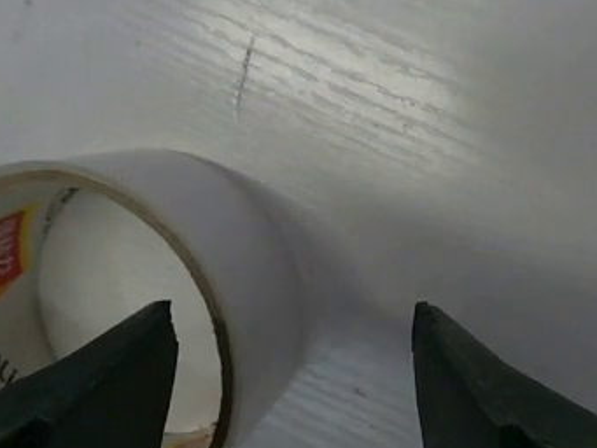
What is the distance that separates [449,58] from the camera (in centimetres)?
15.6

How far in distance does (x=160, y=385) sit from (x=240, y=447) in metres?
0.064

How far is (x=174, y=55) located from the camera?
17.5 cm

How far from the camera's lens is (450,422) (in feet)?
0.337

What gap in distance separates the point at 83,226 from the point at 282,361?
0.070 m

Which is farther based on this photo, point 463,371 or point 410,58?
point 410,58

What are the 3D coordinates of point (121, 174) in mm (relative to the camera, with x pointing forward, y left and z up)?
(145, 37, 10)

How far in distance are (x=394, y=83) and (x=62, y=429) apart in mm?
108

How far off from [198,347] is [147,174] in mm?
56

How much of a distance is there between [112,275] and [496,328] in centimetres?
10.3

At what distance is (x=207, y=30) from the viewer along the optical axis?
0.171 meters

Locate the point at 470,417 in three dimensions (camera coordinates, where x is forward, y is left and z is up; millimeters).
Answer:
(89, -22, -25)

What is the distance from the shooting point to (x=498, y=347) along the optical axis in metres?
0.164

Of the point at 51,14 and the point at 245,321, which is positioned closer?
the point at 245,321

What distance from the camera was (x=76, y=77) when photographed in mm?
183

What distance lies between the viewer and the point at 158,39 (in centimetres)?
17.5

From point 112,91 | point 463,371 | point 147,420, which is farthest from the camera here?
point 112,91

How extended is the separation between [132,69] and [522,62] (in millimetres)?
97

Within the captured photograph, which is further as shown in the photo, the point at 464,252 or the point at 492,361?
the point at 464,252

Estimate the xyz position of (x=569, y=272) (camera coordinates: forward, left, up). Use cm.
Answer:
(15.6, -6.3, -1.1)

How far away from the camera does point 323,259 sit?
0.566 feet

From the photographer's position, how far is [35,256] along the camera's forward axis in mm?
189

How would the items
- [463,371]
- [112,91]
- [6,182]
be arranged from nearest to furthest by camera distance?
[463,371]
[6,182]
[112,91]
